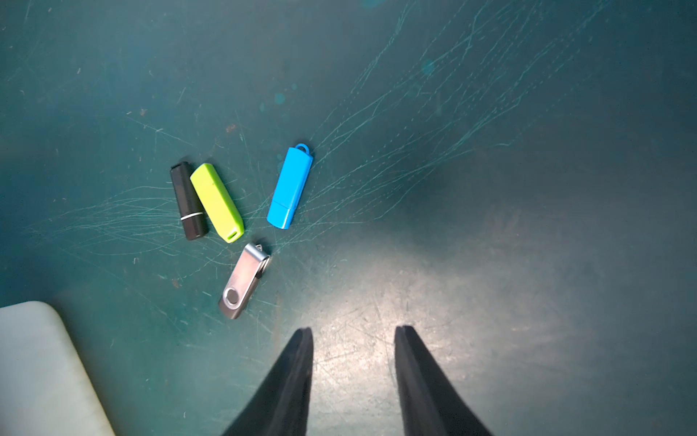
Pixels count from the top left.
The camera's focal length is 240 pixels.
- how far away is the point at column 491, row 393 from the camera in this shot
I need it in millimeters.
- 142 millimeters
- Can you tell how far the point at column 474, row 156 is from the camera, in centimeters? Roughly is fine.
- 14 centimeters
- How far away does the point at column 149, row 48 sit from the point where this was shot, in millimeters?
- 208 millimeters
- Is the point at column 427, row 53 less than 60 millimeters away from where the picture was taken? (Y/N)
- N
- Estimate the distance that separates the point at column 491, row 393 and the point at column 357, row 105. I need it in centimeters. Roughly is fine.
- 18 centimeters
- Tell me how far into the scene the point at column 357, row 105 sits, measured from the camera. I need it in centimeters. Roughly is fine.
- 16 centimeters
